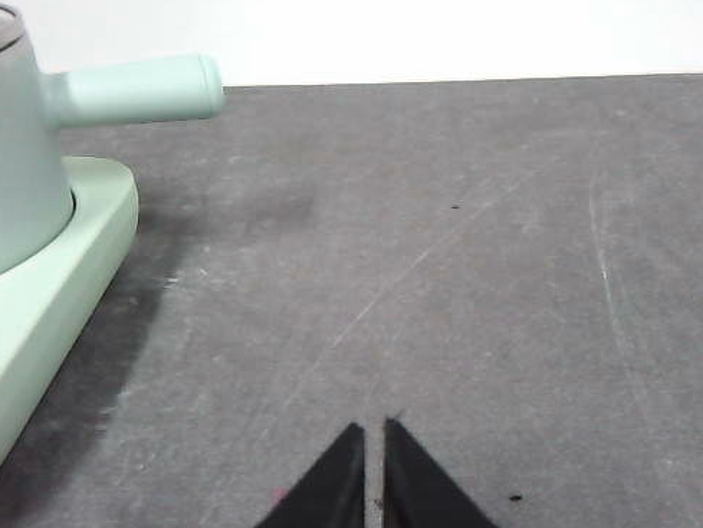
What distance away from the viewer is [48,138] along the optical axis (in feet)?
1.016

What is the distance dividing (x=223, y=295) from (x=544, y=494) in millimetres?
203

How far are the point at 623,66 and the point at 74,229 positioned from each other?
590 mm

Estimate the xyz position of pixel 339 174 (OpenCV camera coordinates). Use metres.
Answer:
(-0.009, -0.069, 0.506)

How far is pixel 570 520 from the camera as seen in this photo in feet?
0.775

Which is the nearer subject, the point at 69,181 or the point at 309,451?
the point at 309,451

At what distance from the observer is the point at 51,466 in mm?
266

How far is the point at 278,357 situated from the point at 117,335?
8.7cm

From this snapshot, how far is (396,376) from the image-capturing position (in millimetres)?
306

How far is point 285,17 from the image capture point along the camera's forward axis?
670mm

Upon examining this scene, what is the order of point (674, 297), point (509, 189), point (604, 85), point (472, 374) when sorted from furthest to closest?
point (604, 85) → point (509, 189) → point (674, 297) → point (472, 374)

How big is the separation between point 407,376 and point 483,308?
0.070m

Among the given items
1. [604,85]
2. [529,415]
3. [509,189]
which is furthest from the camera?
[604,85]

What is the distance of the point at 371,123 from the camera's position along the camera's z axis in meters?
0.600

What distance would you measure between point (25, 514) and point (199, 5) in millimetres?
548

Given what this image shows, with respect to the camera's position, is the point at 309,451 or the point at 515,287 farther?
the point at 515,287

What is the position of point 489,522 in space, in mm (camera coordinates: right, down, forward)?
(18, 34, 83)

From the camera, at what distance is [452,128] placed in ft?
1.918

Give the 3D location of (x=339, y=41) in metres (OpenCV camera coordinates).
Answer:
(-0.012, -0.230, 0.680)

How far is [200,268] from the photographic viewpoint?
39.4 centimetres

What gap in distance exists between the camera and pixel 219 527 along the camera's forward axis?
23.9cm

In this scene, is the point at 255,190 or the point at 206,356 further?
the point at 255,190

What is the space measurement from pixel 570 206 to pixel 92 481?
0.341 m
